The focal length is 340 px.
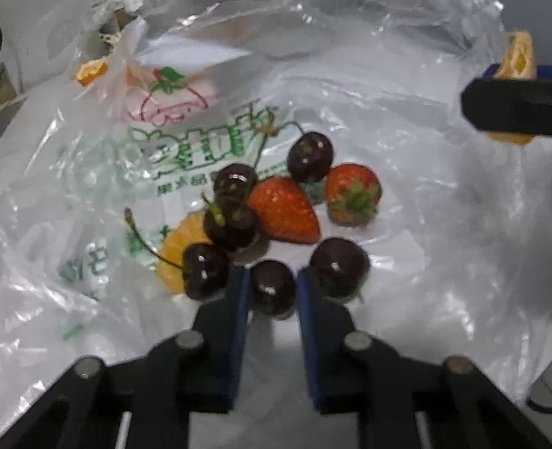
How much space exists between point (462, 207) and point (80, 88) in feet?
1.650

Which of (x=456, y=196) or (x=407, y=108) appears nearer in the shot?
(x=456, y=196)

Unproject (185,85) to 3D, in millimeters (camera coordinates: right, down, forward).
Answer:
(-61, -93, 206)

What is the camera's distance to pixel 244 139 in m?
0.245

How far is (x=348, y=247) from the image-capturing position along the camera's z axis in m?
0.146

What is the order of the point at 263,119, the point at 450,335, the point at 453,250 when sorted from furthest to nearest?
the point at 263,119 → the point at 453,250 → the point at 450,335

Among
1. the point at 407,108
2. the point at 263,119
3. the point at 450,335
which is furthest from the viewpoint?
the point at 263,119

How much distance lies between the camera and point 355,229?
0.180m

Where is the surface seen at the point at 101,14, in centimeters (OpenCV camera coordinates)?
(-26.3, -30.8, 37.8)

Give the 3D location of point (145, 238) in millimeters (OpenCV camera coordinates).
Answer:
(-78, 10, 189)

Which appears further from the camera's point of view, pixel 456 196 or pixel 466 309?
pixel 456 196

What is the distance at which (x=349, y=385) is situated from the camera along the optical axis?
0.072 metres

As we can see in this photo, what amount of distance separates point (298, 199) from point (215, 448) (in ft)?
0.398

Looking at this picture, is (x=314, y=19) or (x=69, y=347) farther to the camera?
(x=314, y=19)

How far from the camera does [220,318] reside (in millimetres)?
93

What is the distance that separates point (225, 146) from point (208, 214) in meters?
0.105

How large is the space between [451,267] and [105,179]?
0.728 ft

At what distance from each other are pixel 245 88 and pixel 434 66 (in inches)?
5.44

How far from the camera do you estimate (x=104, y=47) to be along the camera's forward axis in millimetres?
433

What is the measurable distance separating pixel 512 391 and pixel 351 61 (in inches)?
8.60

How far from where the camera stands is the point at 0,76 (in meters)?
0.346

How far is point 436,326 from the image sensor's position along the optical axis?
0.447 ft

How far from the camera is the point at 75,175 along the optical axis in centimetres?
19.4
